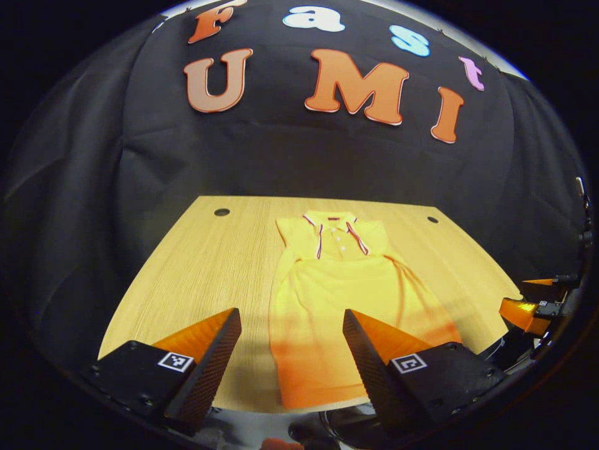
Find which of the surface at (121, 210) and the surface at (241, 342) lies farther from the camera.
the surface at (121, 210)
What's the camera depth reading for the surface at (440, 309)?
13.0 inches
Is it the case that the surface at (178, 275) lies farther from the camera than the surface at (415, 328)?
yes
